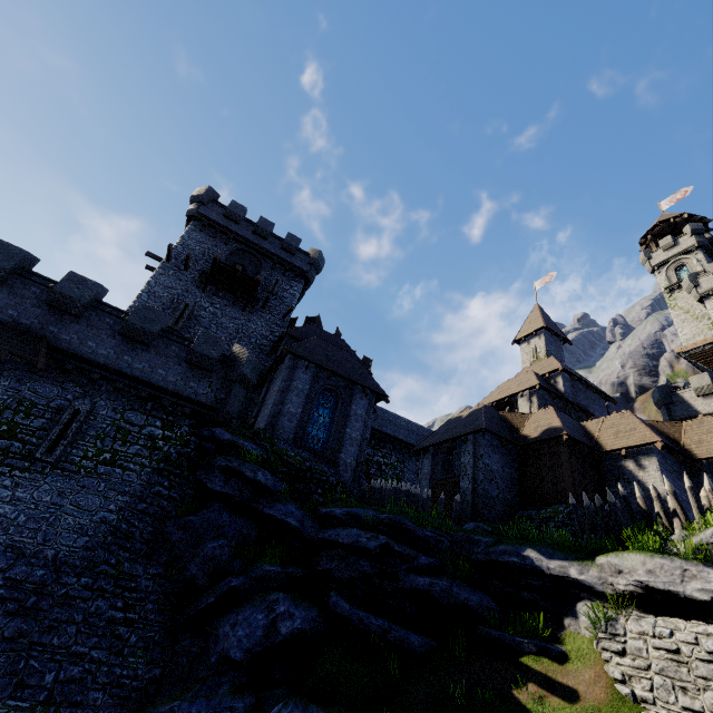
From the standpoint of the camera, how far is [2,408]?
13719mm

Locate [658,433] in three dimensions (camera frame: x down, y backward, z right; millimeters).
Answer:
(4520, -20812, 17658)

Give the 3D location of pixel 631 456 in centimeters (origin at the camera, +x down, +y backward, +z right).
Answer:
(546, -1952, 1503)

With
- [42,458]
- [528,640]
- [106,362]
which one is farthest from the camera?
[106,362]

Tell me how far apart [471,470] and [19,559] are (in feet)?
66.1

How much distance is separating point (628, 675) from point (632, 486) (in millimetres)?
12274

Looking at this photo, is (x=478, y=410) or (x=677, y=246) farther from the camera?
(x=677, y=246)

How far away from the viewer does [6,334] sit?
14070mm

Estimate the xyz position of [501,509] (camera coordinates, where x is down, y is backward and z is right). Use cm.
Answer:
(851, -1981, 808)

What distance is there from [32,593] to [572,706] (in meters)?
16.7

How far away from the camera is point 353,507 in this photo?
15.2 m

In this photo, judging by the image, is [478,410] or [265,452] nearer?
[265,452]

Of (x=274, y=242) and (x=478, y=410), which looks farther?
(x=274, y=242)

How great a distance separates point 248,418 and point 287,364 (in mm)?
6053

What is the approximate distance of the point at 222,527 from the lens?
1464cm

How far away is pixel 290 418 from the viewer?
1891cm

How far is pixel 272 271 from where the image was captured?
29719 mm

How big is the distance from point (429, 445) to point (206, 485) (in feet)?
49.2

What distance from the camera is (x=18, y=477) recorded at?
43.1 ft

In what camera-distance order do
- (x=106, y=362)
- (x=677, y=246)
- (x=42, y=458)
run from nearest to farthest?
1. (x=42, y=458)
2. (x=106, y=362)
3. (x=677, y=246)

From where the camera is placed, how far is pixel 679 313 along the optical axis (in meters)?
42.4

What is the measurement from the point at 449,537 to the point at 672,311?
46.7 metres

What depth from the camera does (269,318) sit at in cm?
2772
